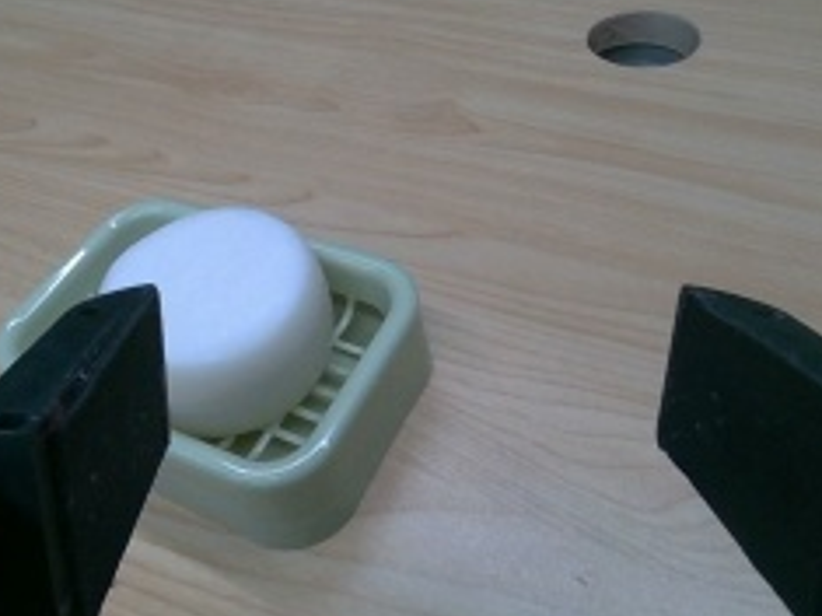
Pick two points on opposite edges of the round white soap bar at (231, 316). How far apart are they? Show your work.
Real span ≈ 6.5 cm
Edge pixels: (180, 221), (283, 412)
Span in the image = √((283 − 180)² + (412 − 221)²) = 217 px
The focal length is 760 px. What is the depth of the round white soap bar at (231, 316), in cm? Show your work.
Distance = focal length × real span ÷ span in the image = 760 × 6.5 ÷ 217 = 22.8 cm
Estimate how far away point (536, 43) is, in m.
0.362
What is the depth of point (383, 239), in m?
0.287
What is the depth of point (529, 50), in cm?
35.8
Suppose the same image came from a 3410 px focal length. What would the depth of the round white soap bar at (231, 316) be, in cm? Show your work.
Distance = focal length × real span ÷ span in the image = 3410 × 6.5 ÷ 217 = 102.1 cm
